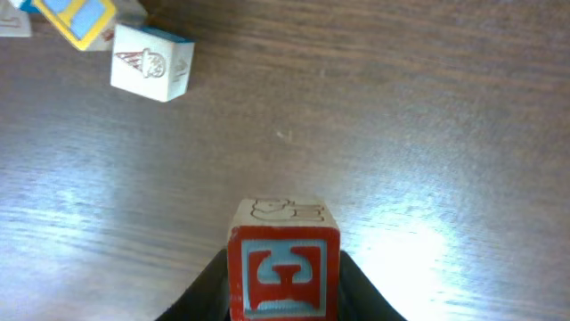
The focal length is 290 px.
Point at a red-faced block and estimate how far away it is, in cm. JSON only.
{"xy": [283, 242], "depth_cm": 7.2}
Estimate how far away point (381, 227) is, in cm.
20.1
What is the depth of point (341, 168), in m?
0.19
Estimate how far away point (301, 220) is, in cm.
7.6
